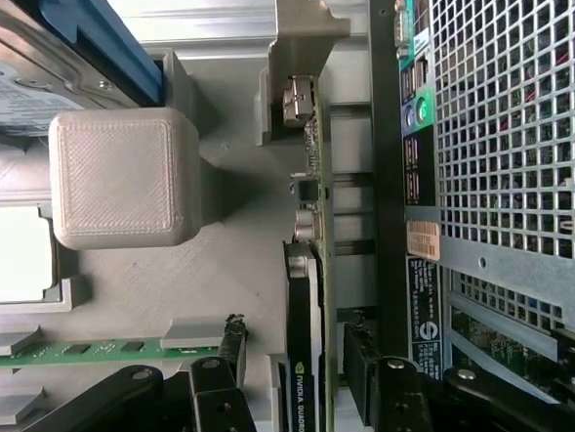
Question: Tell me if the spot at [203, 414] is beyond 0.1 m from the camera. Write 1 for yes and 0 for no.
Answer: 0

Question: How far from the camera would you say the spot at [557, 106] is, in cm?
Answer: 9.9 cm

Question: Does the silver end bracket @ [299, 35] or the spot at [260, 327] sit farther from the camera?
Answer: The spot at [260, 327]

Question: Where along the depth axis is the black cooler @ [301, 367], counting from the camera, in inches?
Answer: 5.8 in

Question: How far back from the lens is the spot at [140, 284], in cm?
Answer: 21.2 cm

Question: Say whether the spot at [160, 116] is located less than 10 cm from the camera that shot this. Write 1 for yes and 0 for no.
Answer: 1

